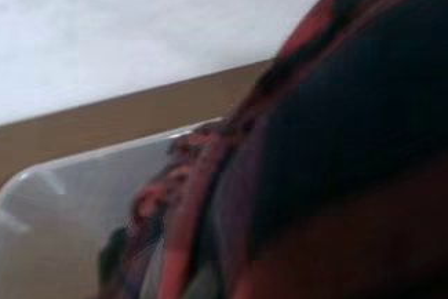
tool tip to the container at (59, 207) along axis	0.169 m
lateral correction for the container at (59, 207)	left
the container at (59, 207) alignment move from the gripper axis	0.133 m to the left, 0.116 m down
